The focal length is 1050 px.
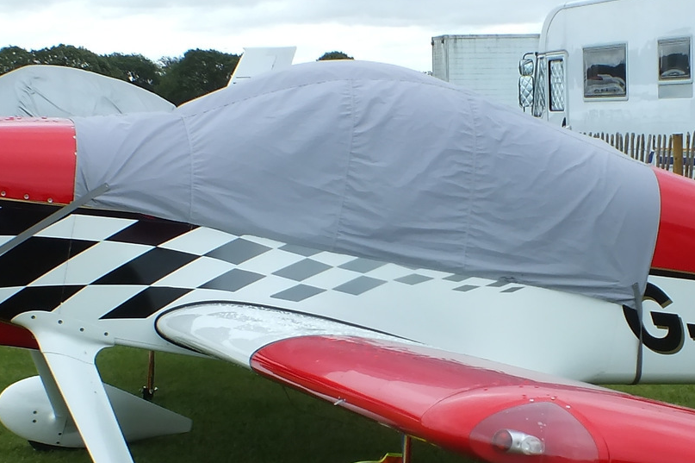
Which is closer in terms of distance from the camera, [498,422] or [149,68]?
[498,422]

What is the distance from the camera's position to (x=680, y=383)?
4.51 m

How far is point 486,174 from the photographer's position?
4417mm

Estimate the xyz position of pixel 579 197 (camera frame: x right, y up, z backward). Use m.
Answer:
(0.99, 0.15, -4.44)

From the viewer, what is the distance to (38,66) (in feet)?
37.4

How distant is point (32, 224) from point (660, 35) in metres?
8.85

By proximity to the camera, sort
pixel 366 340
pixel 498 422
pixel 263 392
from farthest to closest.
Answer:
pixel 263 392, pixel 366 340, pixel 498 422

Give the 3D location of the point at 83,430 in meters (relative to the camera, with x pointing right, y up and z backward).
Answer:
(-0.99, -0.76, -4.15)

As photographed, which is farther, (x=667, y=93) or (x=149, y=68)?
(x=149, y=68)

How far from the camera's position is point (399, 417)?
8.65 ft

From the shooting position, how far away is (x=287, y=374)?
10.9 feet

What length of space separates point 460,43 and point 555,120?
397 inches

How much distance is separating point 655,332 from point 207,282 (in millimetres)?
1893

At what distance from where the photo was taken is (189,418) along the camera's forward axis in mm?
6145

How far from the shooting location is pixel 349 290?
4.29 m

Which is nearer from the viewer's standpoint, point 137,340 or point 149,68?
point 137,340

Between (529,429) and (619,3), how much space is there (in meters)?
10.7

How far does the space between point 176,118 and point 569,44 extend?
9089mm

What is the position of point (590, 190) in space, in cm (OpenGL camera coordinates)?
(105, 18, -446)

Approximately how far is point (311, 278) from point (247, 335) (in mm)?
543

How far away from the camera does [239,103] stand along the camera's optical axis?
182 inches

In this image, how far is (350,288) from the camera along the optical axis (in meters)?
4.29

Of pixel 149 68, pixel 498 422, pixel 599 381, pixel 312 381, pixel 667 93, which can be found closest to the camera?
pixel 498 422
